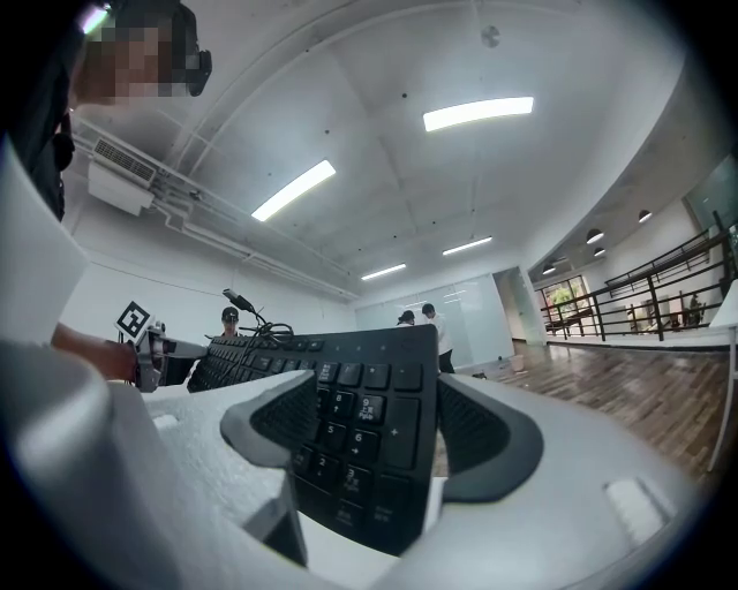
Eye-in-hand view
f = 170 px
Compute the depth of the surface at x=313, y=206 in camera coordinates. No need to be exact. Reply in plain English. Answer: That's 2.8 m.
quick q: the surface at x=300, y=254 farther from cam than the surface at x=368, y=161? Answer: Yes
Please tell me the depth of the surface at x=302, y=168 as seen from the camera. No need to be exact. Reply in plain English. Answer: The surface at x=302, y=168 sits about 2.0 m away.
